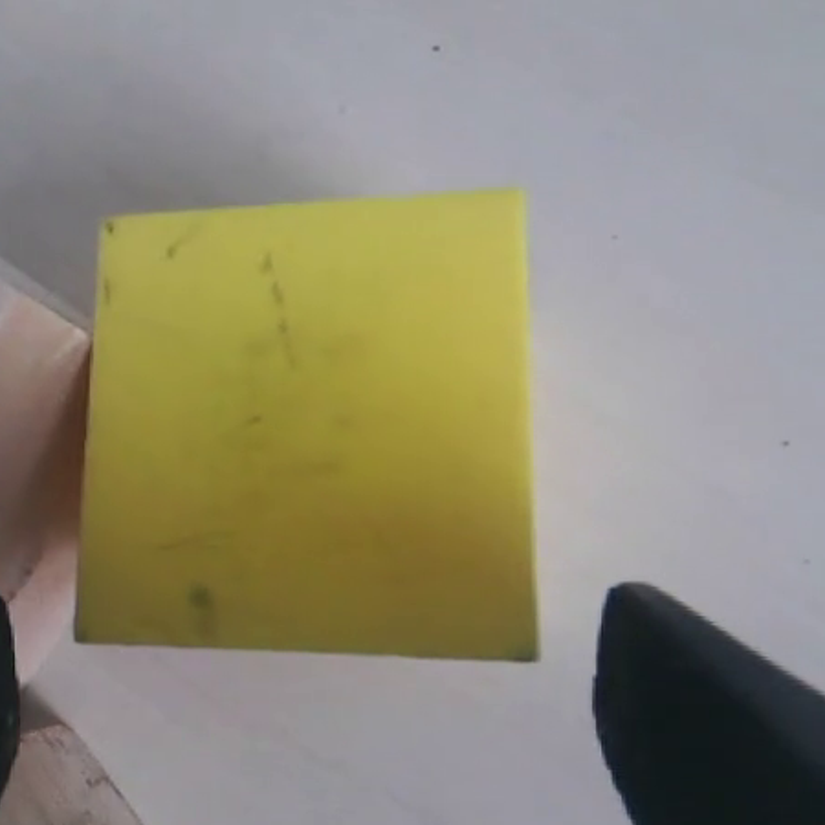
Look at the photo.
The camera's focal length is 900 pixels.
Where in the image do you see the yellow cube, and how far from the camera (in cm)? (Use not visible if it's out of view.)
(308, 422), 11.7 cm
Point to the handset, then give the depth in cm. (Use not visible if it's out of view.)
not visible
